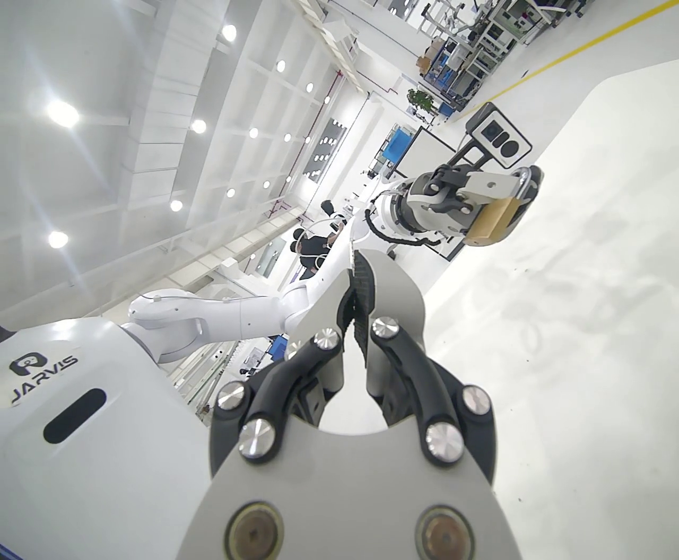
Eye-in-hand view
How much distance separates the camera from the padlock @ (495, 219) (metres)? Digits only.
0.2
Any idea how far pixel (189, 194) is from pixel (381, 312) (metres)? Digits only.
4.8
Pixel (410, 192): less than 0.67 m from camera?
Yes
